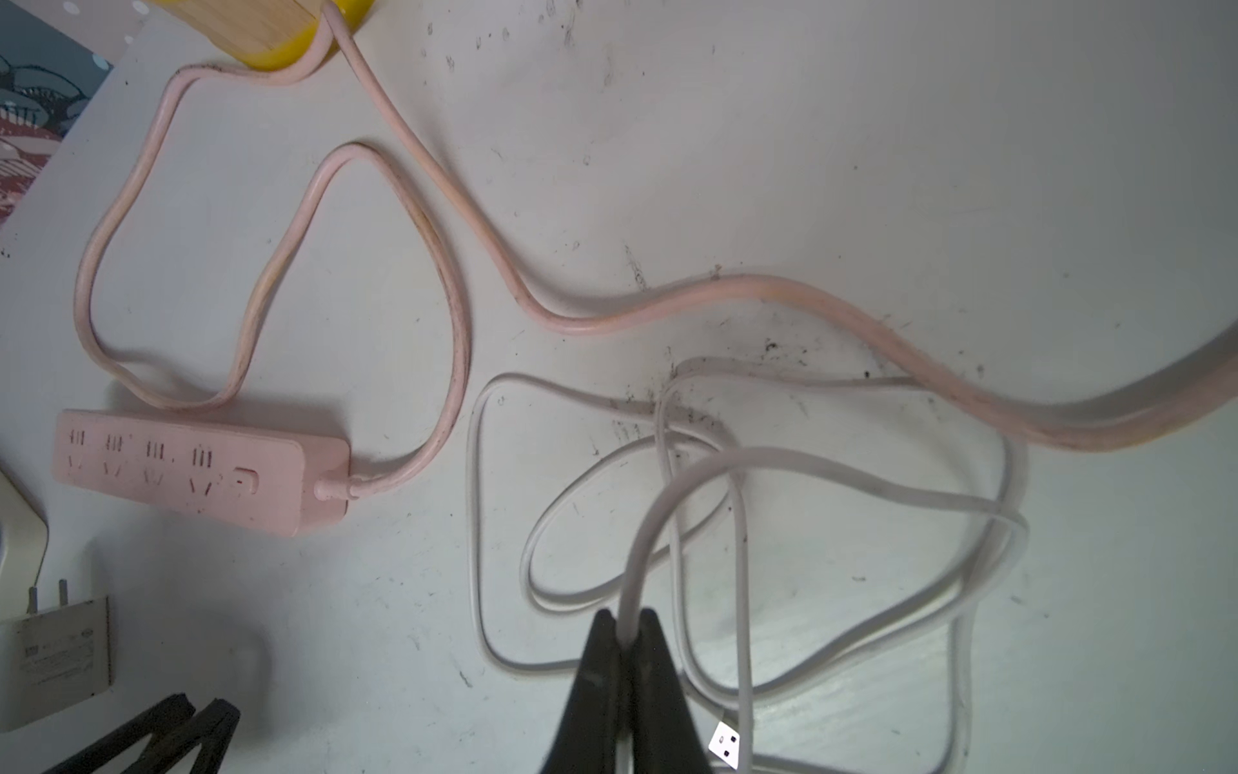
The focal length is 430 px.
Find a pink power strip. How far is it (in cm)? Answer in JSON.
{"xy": [221, 471], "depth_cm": 22.4}
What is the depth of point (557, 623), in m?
0.189
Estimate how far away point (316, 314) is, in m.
0.245
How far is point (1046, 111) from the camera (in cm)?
14.0
